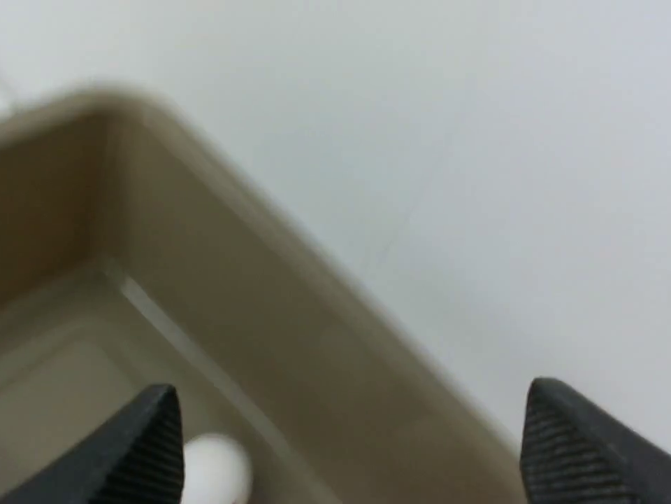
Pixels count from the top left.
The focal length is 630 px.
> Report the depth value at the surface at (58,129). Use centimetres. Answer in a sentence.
From where the picture was taken, the surface at (58,129) is about 30 centimetres away.
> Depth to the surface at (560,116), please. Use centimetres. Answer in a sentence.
The surface at (560,116) sits 21 centimetres from the camera.
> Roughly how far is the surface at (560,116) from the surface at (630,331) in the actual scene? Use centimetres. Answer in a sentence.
The surface at (630,331) lies at a distance from the surface at (560,116) of about 8 centimetres.
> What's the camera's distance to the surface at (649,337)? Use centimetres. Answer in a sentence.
The surface at (649,337) has a depth from the camera of 23 centimetres.
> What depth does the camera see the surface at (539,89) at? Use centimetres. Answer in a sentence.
The distance between the lens and the surface at (539,89) is 21 centimetres.
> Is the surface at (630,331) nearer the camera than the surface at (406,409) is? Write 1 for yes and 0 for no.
1
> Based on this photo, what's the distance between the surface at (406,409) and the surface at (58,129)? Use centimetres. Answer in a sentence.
A string stretched from the surface at (406,409) to the surface at (58,129) would measure 21 centimetres.
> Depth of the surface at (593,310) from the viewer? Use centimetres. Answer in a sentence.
The estimated depth of the surface at (593,310) from the camera is 24 centimetres.
